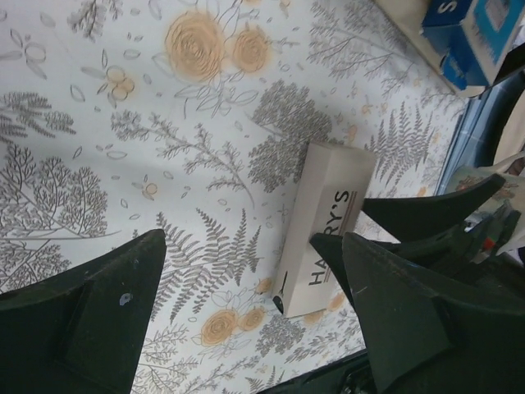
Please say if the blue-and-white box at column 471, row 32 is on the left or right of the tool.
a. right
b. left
a.
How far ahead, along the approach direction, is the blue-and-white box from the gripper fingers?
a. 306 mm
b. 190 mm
b.
